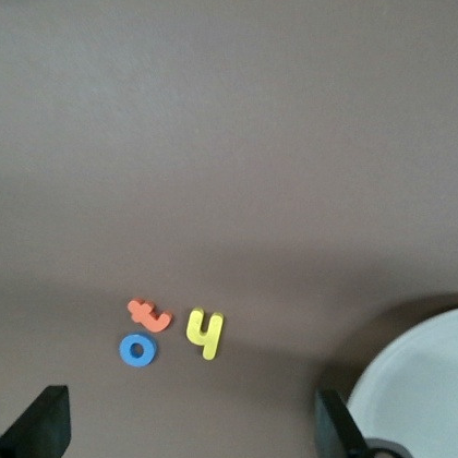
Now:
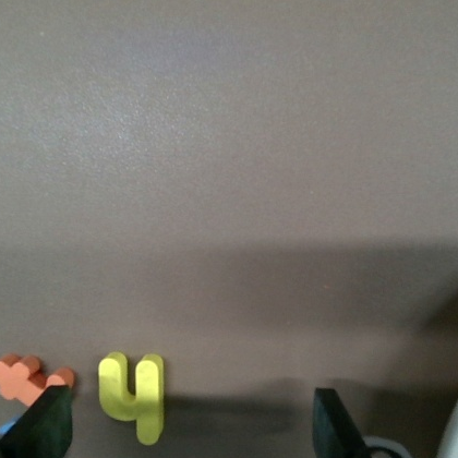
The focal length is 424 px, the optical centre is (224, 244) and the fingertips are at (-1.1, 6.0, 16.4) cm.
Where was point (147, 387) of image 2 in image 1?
[214, 329]
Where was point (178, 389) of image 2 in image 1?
[229, 333]
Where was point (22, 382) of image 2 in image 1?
[146, 314]
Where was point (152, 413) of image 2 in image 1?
[213, 343]
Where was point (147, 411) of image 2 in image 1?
[211, 342]
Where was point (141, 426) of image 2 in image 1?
[206, 349]
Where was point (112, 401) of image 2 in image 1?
[193, 333]
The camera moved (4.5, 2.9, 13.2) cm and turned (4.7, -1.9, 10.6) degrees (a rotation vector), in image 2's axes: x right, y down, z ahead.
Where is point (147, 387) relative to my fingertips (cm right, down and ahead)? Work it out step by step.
Same point in image 1: (214, 329)
Lens distortion: small
With the camera's turn undone = (214, 329) rotated by (-4.7, 1.9, -10.6) degrees = (247, 365)
Parallax in x = 247 - 147 = 100 px
Pixels from centre = 247 - 224 = 23 px
Depth = (focal length × move right - pixels from centre × move ahead) / parallax = (424 × 4.5 - 23 × 13.2) / 100 = (1908 - 303.6) / 100 = 1604.4 / 100 = 16.0 cm
Right of the camera = (x - centre x) × depth / focal length = (147 - 224) × 16.0 / 424 = -2.9 cm
Down from the camera = (y - centre y) × depth / focal length = (387 - 244) × 16.0 / 424 = 5.4 cm
From the fingertips = (right, down, depth) - fingertips = (-2.9, 5.4, 16.0) - (-1.1, 6.0, 16.4) = (-1.8, -0.6, -0.4) cm
Would the fingertips close on that exact spot? yes
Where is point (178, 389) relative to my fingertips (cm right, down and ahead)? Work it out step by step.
Same point in image 1: (229, 333)
Lens distortion: small
With the camera's turn undone = (229, 333) rotated by (-4.7, 1.9, -10.6) degrees = (263, 366)
Parallax in x = 263 - 178 = 85 px
Pixels from centre = 263 - 224 = 39 px
Depth = (focal length × move right - pixels from centre × move ahead) / parallax = (424 × 4.5 - 39 × 13.2) / 85 = (1908 - 514.8) / 85 = 1393.2 / 85 = 16.4 cm
Right of the camera = (x - centre x) × depth / focal length = (178 - 224) × 16.4 / 424 = -1.8 cm
Down from the camera = (y - centre y) × depth / focal length = (389 - 244) × 16.4 / 424 = 5.6 cm
From the fingertips = (right, down, depth) - fingertips = (-1.8, 5.6, 16.4) - (-1.1, 6.0, 16.4) = (-0.7, -0.4, 0.0) cm
Would the fingertips close on that exact spot? yes
